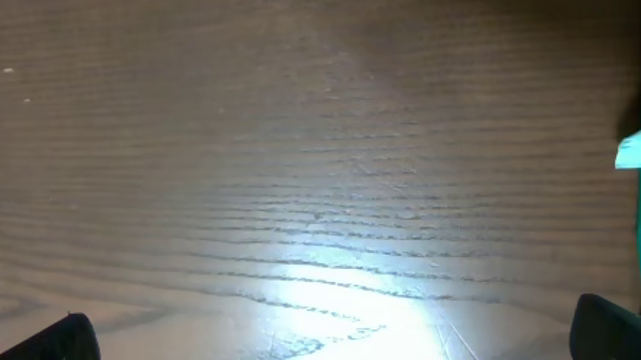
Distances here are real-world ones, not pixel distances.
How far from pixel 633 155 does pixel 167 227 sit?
0.661 ft

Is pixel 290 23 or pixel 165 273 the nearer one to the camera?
pixel 290 23

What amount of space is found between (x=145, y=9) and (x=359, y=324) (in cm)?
17.6

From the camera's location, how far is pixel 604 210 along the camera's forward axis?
0.615 ft

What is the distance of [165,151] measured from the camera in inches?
8.88

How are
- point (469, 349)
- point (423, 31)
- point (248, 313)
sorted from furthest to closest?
point (248, 313), point (469, 349), point (423, 31)

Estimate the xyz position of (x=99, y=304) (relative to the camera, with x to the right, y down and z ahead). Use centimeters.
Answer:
(-11.8, 6.7, 25.2)

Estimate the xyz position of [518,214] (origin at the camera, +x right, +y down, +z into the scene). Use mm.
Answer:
(83, 14, 195)

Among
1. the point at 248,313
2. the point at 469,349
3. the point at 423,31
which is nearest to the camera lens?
the point at 423,31

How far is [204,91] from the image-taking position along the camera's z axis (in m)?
0.215

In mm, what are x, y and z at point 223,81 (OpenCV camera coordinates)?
(-44, -45, 212)

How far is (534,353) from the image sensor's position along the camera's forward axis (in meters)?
0.205

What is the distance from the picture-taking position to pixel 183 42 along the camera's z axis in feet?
0.699

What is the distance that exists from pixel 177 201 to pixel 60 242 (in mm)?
75

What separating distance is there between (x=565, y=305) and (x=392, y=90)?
0.383ft

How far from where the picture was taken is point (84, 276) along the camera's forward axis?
0.822 feet

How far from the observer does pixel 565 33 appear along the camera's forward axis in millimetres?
178

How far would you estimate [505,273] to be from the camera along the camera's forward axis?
0.201 meters

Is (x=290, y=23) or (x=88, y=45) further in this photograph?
(x=88, y=45)

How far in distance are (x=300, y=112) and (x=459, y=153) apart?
0.231 ft

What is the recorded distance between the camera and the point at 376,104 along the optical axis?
0.199 m

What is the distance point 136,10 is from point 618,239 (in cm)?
23.1

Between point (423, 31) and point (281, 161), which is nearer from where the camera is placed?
point (423, 31)
